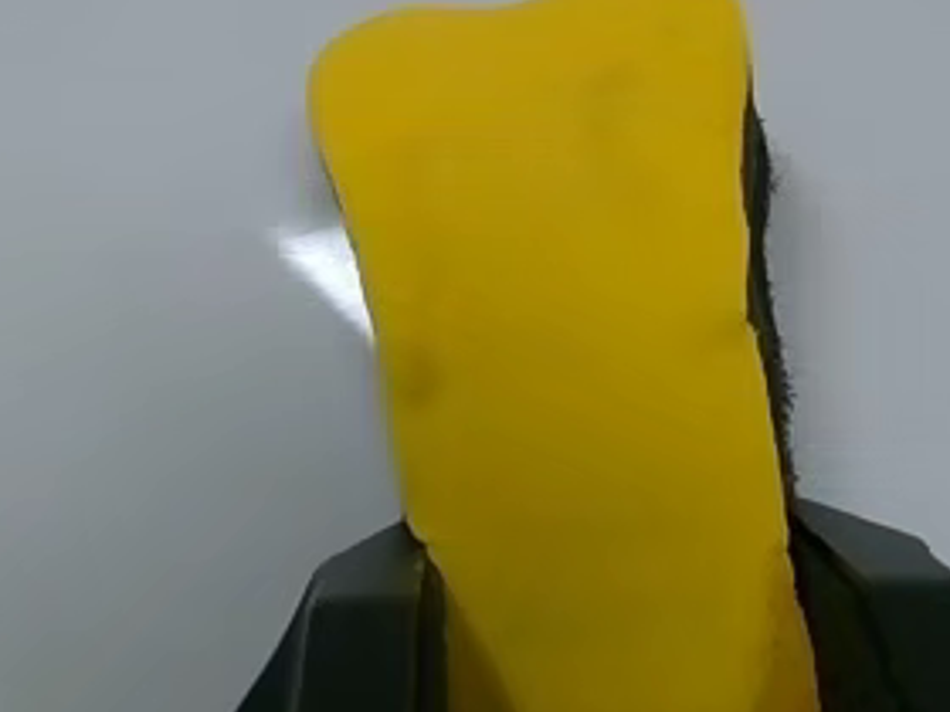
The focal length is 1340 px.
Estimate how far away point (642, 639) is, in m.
0.088
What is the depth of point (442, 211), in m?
0.099
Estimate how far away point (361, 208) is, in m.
0.100
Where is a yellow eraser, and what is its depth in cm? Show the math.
Location: (537, 157)
Opposite edges: (397, 457), (766, 384)
Apparent span = √((766 - 397)² + (457 - 384)²) = 376 px
Actual span ≈ 2.6 cm
Depth = focal length · actual span / apparent span = 1340 · 2.6 / 376 = 9.3 cm
